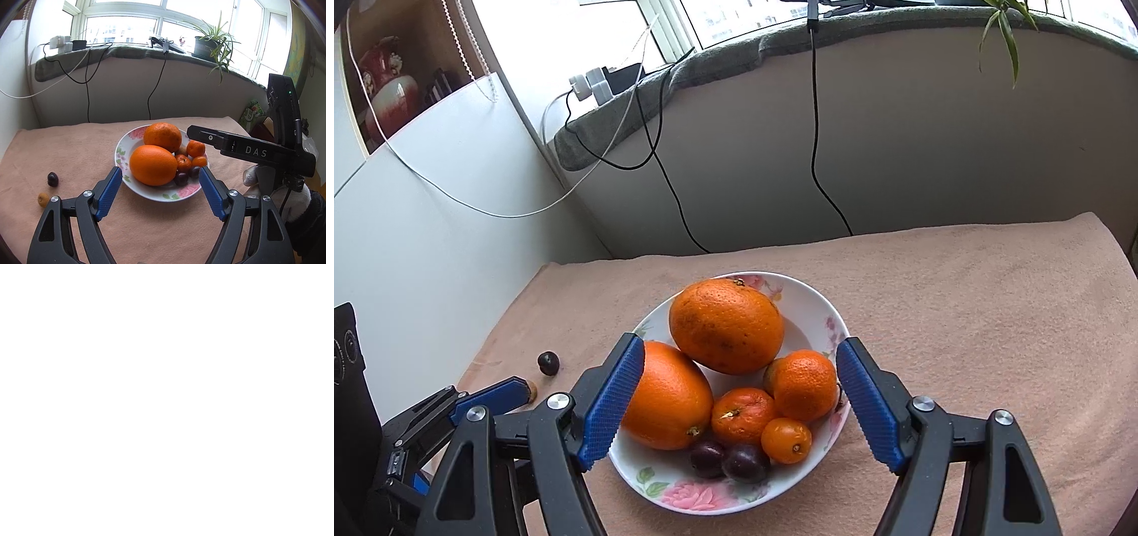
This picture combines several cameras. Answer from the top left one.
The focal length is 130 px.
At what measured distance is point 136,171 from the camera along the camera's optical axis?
177 mm

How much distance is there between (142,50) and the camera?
0.346 m

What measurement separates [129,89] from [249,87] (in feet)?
2.312

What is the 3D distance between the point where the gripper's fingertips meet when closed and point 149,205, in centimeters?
9.6

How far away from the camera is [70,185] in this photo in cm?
17.0

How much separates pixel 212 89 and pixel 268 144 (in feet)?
1.750

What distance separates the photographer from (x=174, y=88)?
471 millimetres

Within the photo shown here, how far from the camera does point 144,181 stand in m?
0.179

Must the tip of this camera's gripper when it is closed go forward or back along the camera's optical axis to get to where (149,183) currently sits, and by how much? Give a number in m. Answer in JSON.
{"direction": "forward", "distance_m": 0.049}

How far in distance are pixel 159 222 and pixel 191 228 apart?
0.173ft

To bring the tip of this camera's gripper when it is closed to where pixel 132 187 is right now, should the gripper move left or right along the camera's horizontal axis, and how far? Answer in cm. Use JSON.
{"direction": "left", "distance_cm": 4.1}

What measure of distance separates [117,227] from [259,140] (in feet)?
0.681

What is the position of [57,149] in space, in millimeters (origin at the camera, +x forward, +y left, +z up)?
(216, 240, -34)

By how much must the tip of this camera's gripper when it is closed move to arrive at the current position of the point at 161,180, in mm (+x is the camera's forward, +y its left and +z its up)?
(47, -2, -33)

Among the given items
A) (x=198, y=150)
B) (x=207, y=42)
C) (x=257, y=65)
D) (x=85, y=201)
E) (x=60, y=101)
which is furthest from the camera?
(x=257, y=65)

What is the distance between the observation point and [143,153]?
0.598 ft

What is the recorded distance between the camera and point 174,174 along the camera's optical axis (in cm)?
18.9

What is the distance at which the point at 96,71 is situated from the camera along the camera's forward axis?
0.332 metres

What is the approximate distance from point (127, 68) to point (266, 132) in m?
0.867

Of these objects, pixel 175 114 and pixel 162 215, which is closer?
pixel 162 215

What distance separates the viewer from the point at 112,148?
0.256m

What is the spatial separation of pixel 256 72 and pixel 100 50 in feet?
7.077

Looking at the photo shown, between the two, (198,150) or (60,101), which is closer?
(198,150)

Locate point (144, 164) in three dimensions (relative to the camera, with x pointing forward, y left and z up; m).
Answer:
(0.173, 0.022, -0.042)

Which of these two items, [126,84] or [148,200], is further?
[126,84]

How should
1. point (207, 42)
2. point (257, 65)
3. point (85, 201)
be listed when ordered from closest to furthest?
point (85, 201), point (207, 42), point (257, 65)

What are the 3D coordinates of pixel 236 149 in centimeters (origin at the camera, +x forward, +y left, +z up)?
(9.2, -6.4, -1.2)
